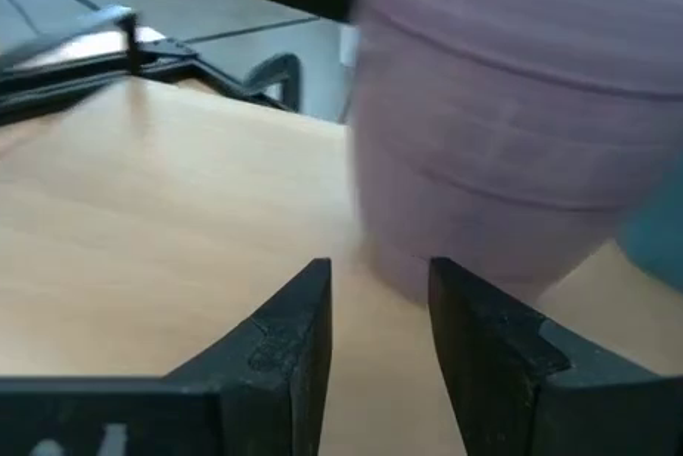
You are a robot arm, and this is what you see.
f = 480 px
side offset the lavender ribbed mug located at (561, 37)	0.028 m right
